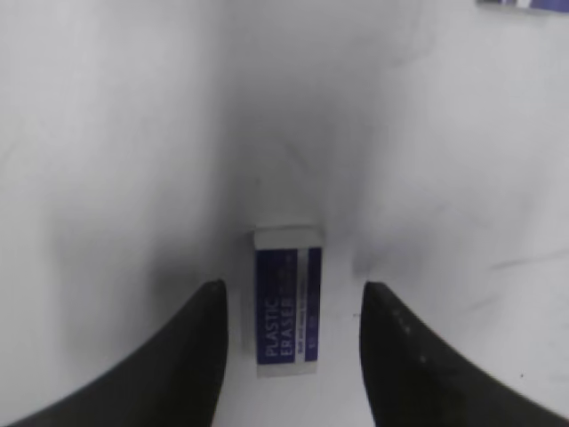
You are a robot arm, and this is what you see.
- TCP move to the blue-and-white eraser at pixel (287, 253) (L/R, U/D, F/B) (mm): left: 1, up: 14 and forward: 8
